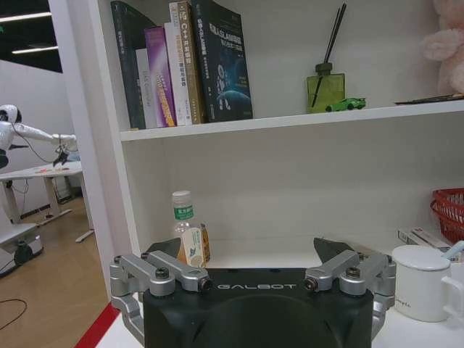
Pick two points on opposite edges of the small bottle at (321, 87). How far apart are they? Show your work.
Physical size: about 8.8 cm
Opposite edges: (307, 88), (344, 87)
Apparent size = sqrt((344 - 307)^2 + (88 - 87)^2) = 37 px
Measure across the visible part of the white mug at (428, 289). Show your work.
Physical size: about 11.8 cm
Opposite edges: (426, 247), (431, 321)
Apparent size = sqrt((431 - 426)^2 + (321 - 247)^2) = 74 px
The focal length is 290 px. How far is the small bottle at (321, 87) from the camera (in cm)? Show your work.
Distance = focal length * physical size / apparent size = 290 * 8.8 / 37 = 69.0 cm
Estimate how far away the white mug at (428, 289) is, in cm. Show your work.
Distance = focal length * physical size / apparent size = 290 * 11.8 / 74 = 46.2 cm
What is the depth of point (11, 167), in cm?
366.9
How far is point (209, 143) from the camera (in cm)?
79.6
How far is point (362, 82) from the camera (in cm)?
72.4
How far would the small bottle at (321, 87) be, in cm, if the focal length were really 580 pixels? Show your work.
Distance = focal length * physical size / apparent size = 580 * 8.8 / 37 = 137.9 cm
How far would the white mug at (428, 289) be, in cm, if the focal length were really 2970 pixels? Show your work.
Distance = focal length * physical size / apparent size = 2970 * 11.8 / 74 = 473.6 cm
